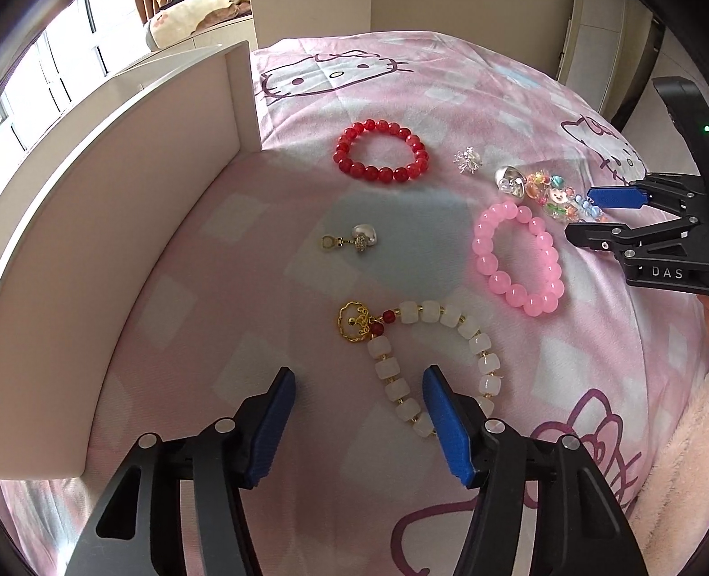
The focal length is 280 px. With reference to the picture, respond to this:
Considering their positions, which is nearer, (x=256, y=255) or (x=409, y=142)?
(x=256, y=255)

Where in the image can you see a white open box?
(128,197)

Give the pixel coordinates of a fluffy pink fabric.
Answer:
(678, 467)

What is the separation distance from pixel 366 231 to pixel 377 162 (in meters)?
0.065

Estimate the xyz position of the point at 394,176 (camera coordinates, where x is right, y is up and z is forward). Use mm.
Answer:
(26, 72, 168)

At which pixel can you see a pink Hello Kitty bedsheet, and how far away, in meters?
(263, 283), 0.135 meters

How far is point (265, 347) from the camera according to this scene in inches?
4.73

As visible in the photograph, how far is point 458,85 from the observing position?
222 mm

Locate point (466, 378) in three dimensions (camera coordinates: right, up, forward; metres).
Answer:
(0.051, -0.040, 0.112)

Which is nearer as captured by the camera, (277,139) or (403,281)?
(403,281)

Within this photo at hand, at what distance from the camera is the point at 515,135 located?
0.188 m

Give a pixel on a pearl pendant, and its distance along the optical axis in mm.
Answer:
(360,240), 143 mm

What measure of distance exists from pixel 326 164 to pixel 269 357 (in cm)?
13.3

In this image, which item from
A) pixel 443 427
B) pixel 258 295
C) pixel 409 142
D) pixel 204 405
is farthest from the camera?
pixel 409 142

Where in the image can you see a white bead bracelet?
(443,355)

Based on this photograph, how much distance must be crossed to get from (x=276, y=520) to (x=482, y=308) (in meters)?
0.139

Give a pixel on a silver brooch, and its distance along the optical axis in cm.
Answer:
(468,162), 17.5 cm

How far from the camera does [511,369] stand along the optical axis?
4.47 inches

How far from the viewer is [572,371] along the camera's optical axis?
109mm

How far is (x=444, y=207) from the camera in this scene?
0.519ft

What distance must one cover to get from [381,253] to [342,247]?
21mm

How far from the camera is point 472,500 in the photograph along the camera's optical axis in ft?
0.283

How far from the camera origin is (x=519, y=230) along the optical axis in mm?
152
